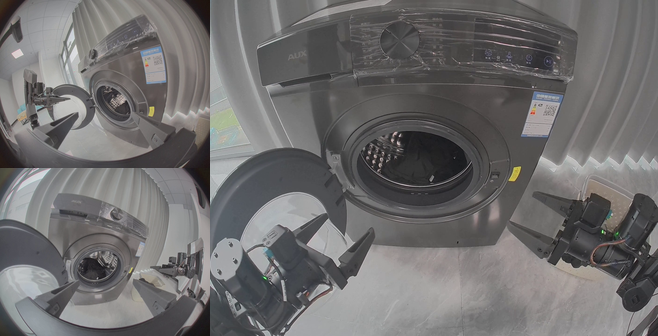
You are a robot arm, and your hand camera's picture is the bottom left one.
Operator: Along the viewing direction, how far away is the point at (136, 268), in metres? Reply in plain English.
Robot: From the lens, the point at (136, 268) is about 1.234 m away.
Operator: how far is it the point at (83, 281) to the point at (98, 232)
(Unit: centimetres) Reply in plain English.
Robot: The real-world distance between the point at (83, 281) and the point at (98, 232) is approximately 33.6 cm.
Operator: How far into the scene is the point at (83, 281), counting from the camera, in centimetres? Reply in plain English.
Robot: Measured from the camera, the point at (83, 281) is 35.6 cm away.
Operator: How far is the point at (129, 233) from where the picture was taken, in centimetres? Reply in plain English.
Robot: Relative to the camera, the point at (129, 233) sits at a depth of 28.8 cm.
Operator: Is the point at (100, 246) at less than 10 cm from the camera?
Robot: No
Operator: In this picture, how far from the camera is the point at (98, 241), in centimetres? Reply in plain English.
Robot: The estimated depth of the point at (98, 241) from the camera is 26.8 cm.
